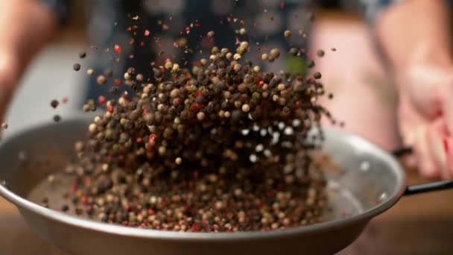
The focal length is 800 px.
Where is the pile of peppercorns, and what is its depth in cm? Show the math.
Pixel: (203, 149)
Endpoints: (67, 169), (320, 133)
Size in the image = sqrt((320 - 67)^2 + (169 - 133)^2) = 256 px
Actual size ≈ 16.5 cm
Depth = focal length * actual size / size in the image = 800 * 16.5 / 256 = 51.6 cm
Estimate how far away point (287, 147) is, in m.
0.545
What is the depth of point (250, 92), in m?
0.494
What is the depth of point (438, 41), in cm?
78.3
